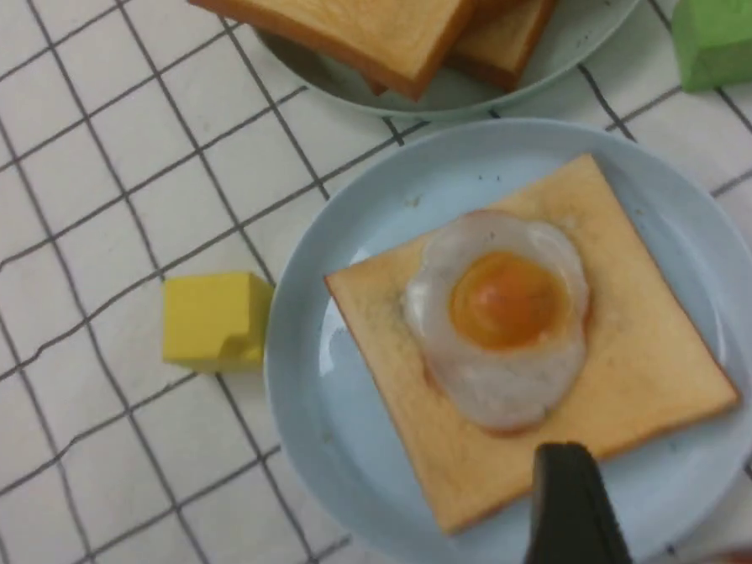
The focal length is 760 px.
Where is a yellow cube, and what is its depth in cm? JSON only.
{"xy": [218, 303], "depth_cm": 28.7}
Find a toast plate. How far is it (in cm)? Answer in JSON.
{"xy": [464, 166], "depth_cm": 30.9}
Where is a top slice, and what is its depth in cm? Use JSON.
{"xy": [389, 36], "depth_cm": 29.2}
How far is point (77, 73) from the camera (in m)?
0.37
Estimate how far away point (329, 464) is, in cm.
29.6
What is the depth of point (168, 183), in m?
0.34
